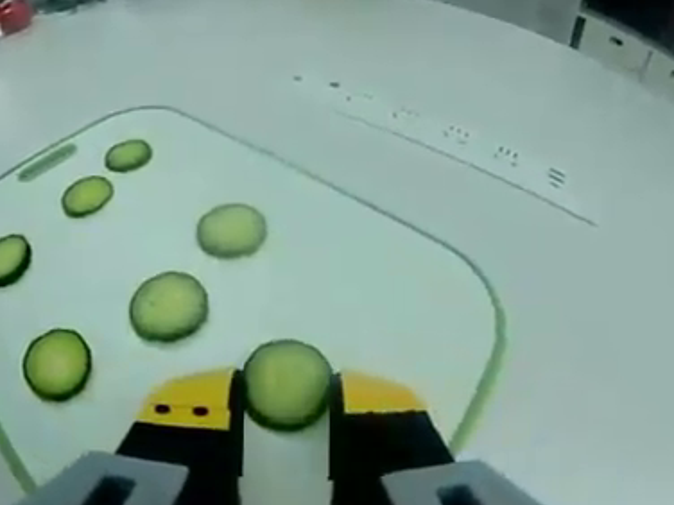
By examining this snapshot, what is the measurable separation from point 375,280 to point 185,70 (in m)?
0.28

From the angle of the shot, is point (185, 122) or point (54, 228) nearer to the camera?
point (54, 228)

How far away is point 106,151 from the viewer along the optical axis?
204 mm

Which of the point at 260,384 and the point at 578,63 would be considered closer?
the point at 260,384

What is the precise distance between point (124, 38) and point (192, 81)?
0.21 m

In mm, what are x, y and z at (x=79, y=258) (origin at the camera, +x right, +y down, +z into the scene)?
(-119, 7, 148)

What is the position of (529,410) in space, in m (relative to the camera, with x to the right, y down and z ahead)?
(0.080, 0.068, 0.133)

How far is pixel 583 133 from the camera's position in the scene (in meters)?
0.31

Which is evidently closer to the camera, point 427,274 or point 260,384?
point 260,384

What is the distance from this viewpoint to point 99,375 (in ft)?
0.38

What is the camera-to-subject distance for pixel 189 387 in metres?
0.10

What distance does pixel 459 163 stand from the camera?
0.24 metres

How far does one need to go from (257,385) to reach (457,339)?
8.2 cm

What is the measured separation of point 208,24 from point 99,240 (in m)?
0.40

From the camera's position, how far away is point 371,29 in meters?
0.44

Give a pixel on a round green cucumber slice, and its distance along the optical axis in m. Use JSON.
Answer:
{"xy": [287, 382], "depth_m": 0.118}

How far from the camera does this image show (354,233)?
0.18 metres

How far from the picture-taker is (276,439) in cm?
11.4
